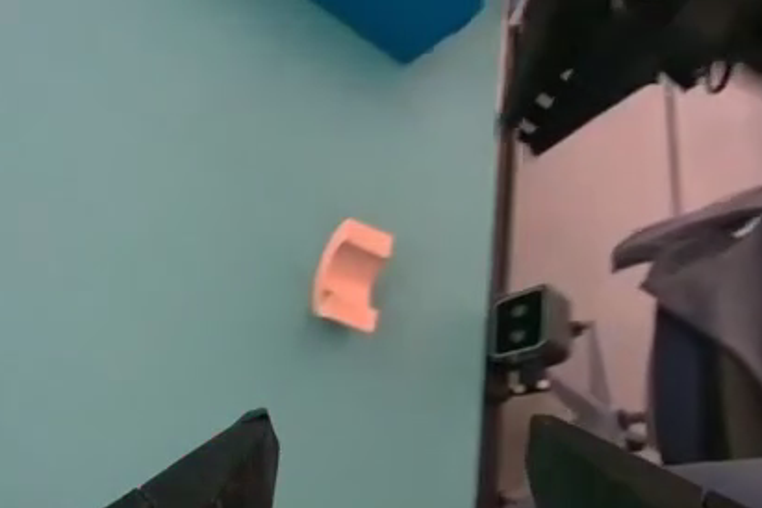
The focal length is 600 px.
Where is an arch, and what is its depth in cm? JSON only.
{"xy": [353, 275], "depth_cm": 33.8}
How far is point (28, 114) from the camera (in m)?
0.285
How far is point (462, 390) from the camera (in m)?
0.385
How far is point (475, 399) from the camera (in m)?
0.389
